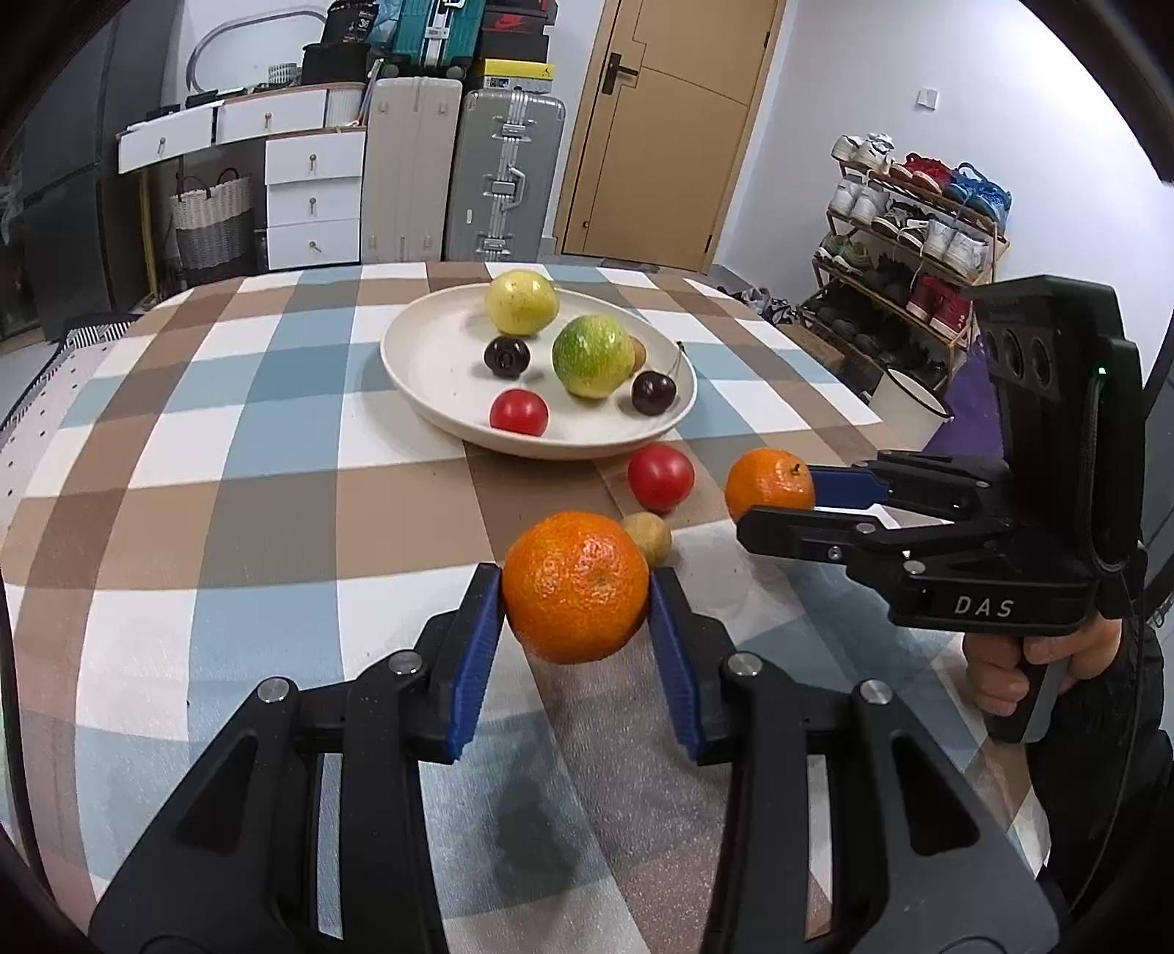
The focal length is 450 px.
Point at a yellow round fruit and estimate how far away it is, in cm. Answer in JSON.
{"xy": [522, 303], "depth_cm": 29.0}
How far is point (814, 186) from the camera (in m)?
1.565
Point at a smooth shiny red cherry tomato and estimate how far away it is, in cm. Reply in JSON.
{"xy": [661, 478], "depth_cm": 20.3}
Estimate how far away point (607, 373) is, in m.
0.246
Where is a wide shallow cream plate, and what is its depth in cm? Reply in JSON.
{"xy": [412, 368], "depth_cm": 26.0}
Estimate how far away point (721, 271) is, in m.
2.275
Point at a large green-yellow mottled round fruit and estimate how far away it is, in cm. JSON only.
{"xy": [593, 357], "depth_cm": 24.1}
